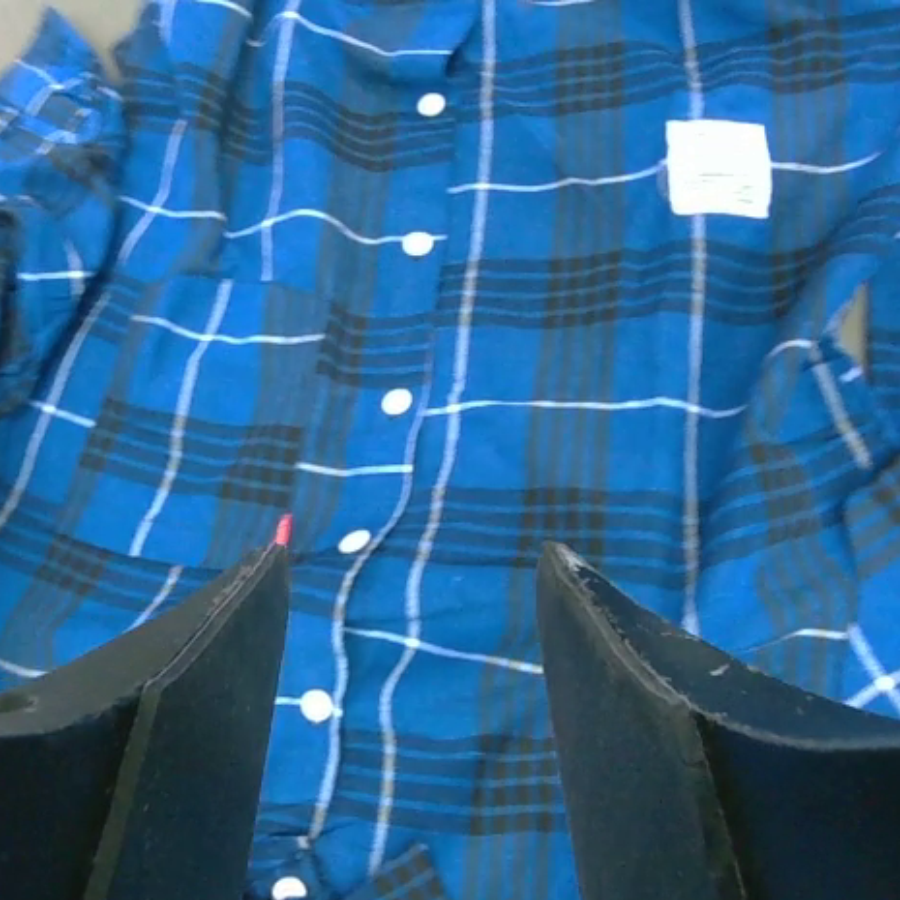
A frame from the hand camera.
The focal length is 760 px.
how much left or right till im lined up with the white label at <717, 155>
Answer in inches. Round it. Answer in a sentence.
Answer: I'd say 6 inches to the right.
Along the gripper's forward direction, how far do the fingertips have left to the shirt at <378, 271> (inches)? Round it. Tell me briefly.
Answer: Something like 9 inches.
If the hand keeps moving straight where it points, how far until the fingertips are level with the white label at <717, 155> (inches)? Round it. Tell me briefly.
Answer: Looks like 10 inches.
In order to align with the shirt at <378, 271>, should the arm translate left or right? Tell me briefly.
Answer: Left.
